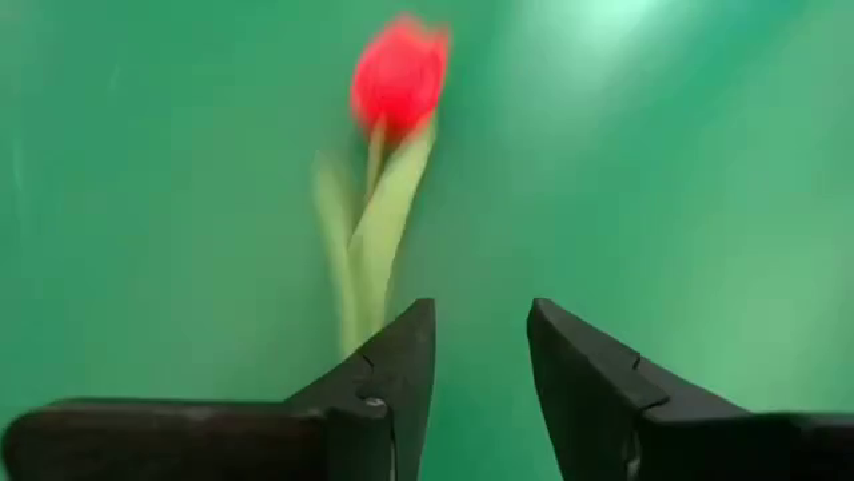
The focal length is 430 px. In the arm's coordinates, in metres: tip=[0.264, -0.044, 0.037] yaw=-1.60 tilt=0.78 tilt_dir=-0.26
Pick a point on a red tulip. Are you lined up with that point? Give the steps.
Red tulip: pixel (398, 80)
Spot straight below the gripper: (429, 353)
Error right in the picture: about -0.018 m
Error up in the picture: about 0.095 m
Picture right, in the arm's axes = (cos(yaw), sin(yaw)) = (cos(-1.60), sin(-1.60)) = (-0.029, -1.000)
Picture up, in the arm's axes = (-sin(yaw), cos(yaw)) = (1.000, -0.029)
Move = error right * picture right + error up * picture up = -0.018 * (-0.029, -1.000) + 0.095 * (1.000, -0.029) = (0.096, 0.015) m
Target = tip + move = (0.264, -0.044) + (0.096, 0.015) = (0.360, -0.029) m
Length of the move = sqrt(0.096^2 + 0.015^2) = 0.097 m
Lined up (within 0.02 m)? 0.097 >= 0.02, so no
